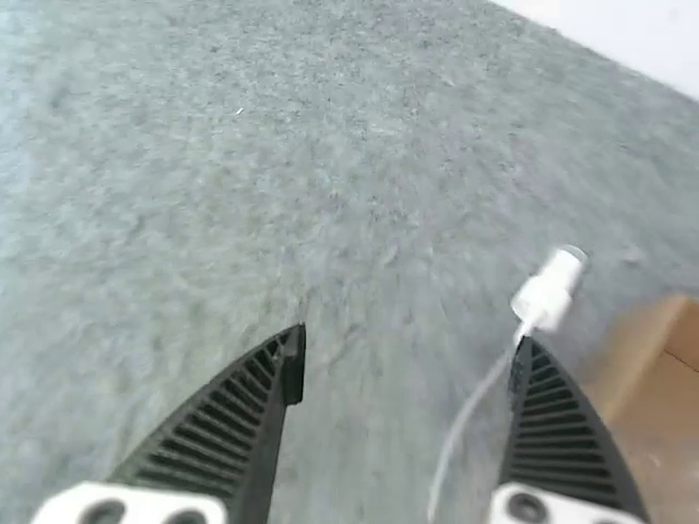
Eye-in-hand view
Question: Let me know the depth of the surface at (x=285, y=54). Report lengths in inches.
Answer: 13.6 in

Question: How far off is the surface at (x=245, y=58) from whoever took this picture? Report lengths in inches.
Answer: 13.4 in

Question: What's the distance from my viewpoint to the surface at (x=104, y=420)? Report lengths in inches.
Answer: 9.8 in

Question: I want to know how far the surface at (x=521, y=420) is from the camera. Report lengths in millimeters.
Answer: 99 mm

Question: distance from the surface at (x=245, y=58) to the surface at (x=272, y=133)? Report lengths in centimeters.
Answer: 6.6 cm

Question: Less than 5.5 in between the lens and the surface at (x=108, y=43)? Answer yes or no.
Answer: no

